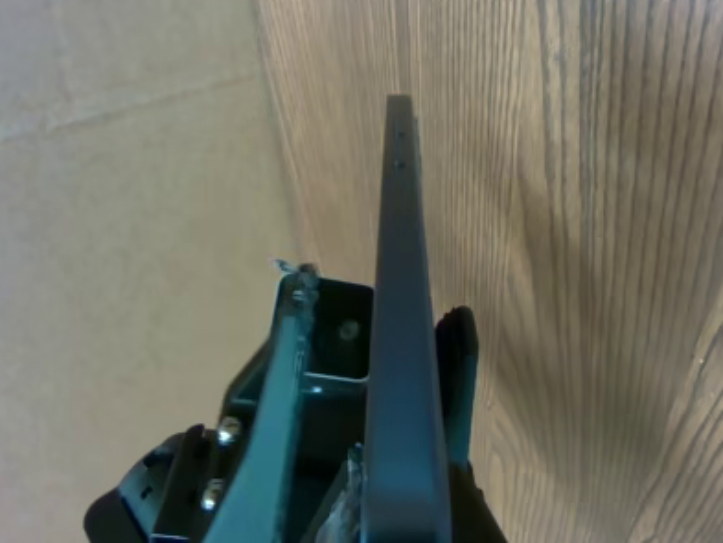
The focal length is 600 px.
Query: Between point (x=41, y=102) and point (x=677, y=389), which is further from where the shot was taken?
Result: point (x=41, y=102)
Query: Between point (x=350, y=400) and point (x=354, y=157), which is further from where the shot was taken?
Result: point (x=354, y=157)
Query: Between point (x=85, y=140) and point (x=230, y=162), which is further from where the shot was taken?
Result: point (x=230, y=162)
Query: Find the distance between point (x=481, y=387) and the camera. Answer in centimetres. Just the number.
Result: 45.1
Query: Quick check: how far is point (x=350, y=400) from point (x=41, y=102), in centimetres? Just the number.
Result: 32.1
Query: How far apart are point (x=354, y=157) and point (x=230, y=162) in real space, point to point, in centimetres? Just the number.
Result: 12.1
